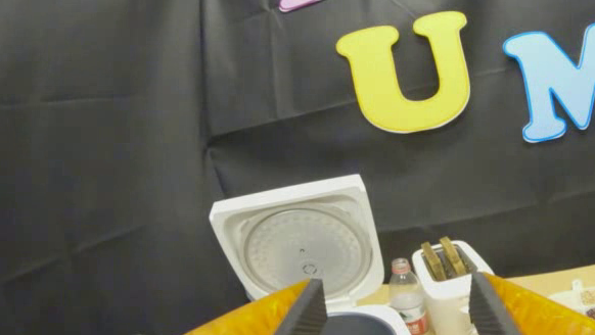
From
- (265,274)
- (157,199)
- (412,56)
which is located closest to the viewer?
(265,274)

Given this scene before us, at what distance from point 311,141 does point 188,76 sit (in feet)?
1.776

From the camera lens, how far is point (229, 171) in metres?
1.098

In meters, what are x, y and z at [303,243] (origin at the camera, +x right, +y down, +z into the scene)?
(0.004, 0.141, 0.523)

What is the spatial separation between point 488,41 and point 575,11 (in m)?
0.271

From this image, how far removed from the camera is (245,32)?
1030 mm

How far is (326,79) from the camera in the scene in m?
0.896

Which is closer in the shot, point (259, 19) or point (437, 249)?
point (437, 249)

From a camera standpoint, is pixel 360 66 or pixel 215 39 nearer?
pixel 360 66

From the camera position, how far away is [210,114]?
3.657 feet

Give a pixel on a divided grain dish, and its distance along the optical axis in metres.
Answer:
(594, 304), 0.375 metres

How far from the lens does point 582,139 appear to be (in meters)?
0.563

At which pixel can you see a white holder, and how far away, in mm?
[450,306], 475 mm

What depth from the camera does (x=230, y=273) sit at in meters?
1.074

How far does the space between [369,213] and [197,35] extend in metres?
1.055

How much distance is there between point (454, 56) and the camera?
691 mm

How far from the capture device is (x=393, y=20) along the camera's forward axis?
0.778 metres

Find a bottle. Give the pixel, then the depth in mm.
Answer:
(409, 297), 551 mm

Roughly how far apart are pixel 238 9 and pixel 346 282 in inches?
41.10

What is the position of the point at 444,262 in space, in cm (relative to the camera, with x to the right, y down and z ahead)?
(27.4, 22.1, 57.0)
